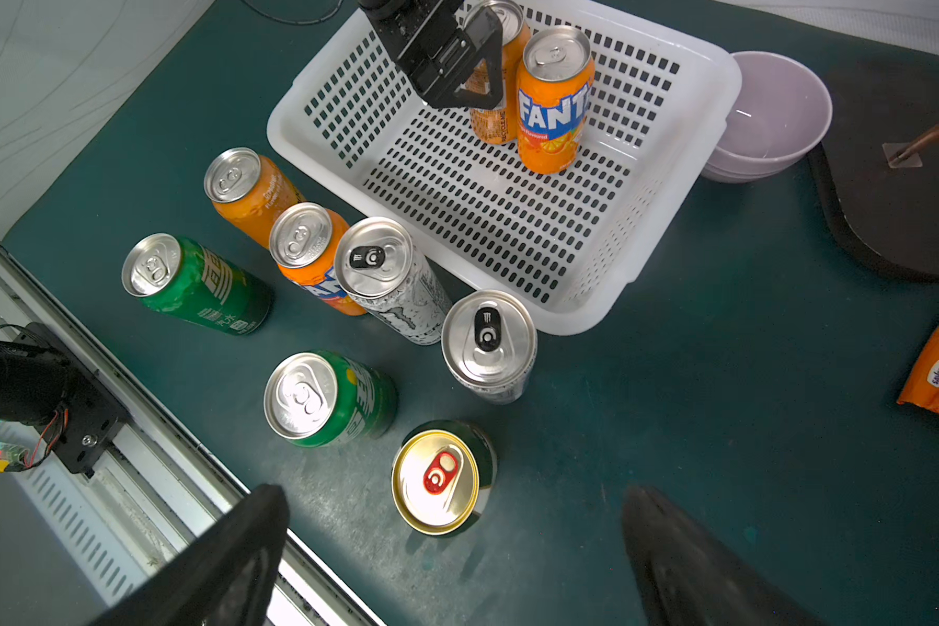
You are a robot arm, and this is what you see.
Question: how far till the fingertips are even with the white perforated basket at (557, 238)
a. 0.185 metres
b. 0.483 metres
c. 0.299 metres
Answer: c

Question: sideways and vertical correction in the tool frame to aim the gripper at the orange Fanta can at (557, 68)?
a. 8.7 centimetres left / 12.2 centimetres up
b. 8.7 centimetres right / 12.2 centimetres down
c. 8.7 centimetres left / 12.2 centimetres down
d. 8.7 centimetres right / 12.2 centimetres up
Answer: d

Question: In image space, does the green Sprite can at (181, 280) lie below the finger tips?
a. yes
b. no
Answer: b

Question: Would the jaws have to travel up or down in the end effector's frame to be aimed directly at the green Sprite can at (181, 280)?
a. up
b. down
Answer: b

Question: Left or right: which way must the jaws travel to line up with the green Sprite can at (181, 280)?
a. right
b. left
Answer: b

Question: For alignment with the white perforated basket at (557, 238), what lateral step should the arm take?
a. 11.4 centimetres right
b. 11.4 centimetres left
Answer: a

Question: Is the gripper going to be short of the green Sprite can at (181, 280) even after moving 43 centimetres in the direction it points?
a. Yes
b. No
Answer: b

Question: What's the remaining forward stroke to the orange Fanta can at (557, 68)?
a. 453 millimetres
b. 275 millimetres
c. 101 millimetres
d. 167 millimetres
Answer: b

